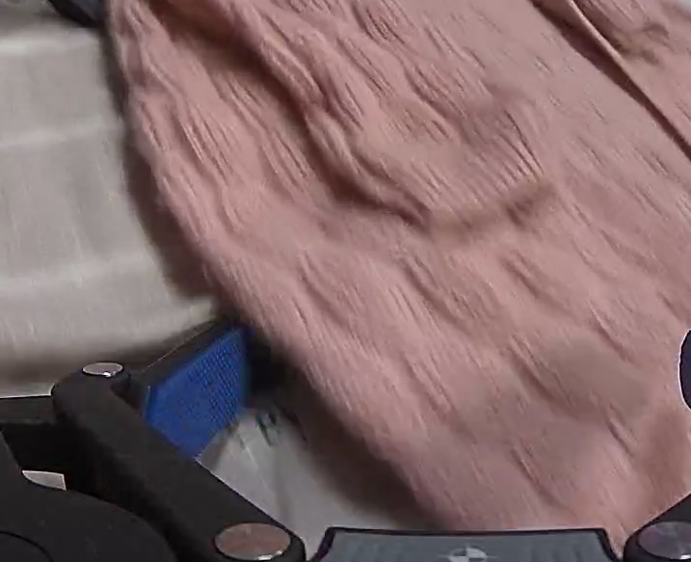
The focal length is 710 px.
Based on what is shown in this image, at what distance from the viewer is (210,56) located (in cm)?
20.3

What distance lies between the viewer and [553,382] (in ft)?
0.515

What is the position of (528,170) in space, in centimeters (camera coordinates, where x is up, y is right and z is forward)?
(3.0, 5.0, 19.1)

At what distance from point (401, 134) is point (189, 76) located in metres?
0.062

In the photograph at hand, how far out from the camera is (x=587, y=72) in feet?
0.831

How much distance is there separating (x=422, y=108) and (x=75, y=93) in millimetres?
102

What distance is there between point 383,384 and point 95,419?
2.87 inches

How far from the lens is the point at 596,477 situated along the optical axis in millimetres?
144

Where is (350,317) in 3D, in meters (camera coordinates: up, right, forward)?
(-0.008, 0.001, 0.157)

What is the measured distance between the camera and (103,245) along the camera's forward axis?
0.166m

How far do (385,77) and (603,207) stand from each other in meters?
0.075

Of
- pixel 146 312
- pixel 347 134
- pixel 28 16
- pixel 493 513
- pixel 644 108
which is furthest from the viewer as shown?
pixel 644 108

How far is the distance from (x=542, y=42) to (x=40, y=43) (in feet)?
0.596

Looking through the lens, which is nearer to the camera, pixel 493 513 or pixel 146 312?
pixel 493 513

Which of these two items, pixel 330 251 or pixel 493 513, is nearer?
pixel 493 513

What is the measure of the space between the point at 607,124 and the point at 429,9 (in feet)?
0.259

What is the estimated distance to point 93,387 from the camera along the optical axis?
97mm

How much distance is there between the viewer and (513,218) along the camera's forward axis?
0.607ft

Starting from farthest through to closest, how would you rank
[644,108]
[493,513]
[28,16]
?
1. [644,108]
2. [28,16]
3. [493,513]

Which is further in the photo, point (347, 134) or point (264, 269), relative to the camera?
point (347, 134)

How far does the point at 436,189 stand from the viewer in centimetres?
18.0

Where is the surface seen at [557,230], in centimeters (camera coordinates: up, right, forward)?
(1.3, 5.6, 18.7)

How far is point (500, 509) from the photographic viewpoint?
0.138 metres
